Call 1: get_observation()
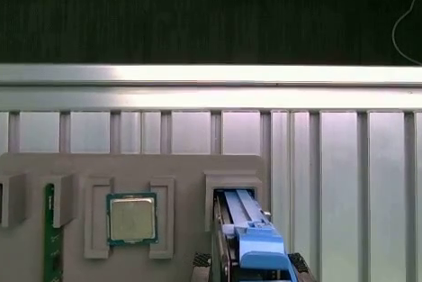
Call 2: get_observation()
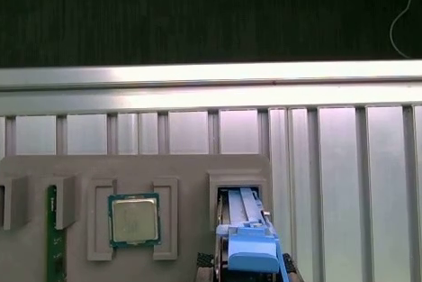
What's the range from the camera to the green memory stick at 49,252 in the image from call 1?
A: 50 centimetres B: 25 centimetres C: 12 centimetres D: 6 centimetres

B

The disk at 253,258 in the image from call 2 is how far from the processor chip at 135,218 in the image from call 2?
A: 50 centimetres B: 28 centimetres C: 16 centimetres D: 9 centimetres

C

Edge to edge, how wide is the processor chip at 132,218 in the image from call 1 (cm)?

4 centimetres.

